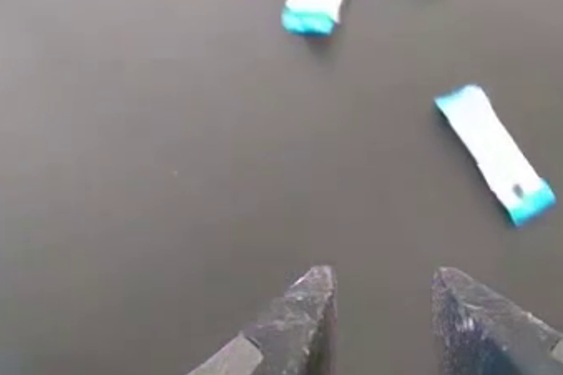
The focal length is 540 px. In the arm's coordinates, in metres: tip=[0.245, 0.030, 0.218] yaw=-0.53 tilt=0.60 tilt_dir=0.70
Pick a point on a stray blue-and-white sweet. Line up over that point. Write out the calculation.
Stray blue-and-white sweet: at (523, 191)
Going straight down, the gripper lands at: (277, 309)
Gap right in the image ≈ 0.168 m
Gap up in the image ≈ 0.080 m
Image right, in the arm's axes = (cos(yaw), sin(yaw)) = (cos(-0.53), sin(-0.53)) = (0.863, -0.506)
Image up, in the arm's axes = (-sin(yaw), cos(yaw)) = (0.506, 0.863)
Move = gap right × image right + gap up × image up = 0.168 × (0.863, -0.506) + 0.080 × (0.506, 0.863) = (0.185, -0.016) m
Target = tip + move = (0.245, 0.030) + (0.185, -0.016) = (0.430, 0.014) m
Length of the move = √(0.185² + (-0.016)²) = 0.186 m
Lined up before the move (within 0.02 m)? 0.186 ≥ 0.02, so no
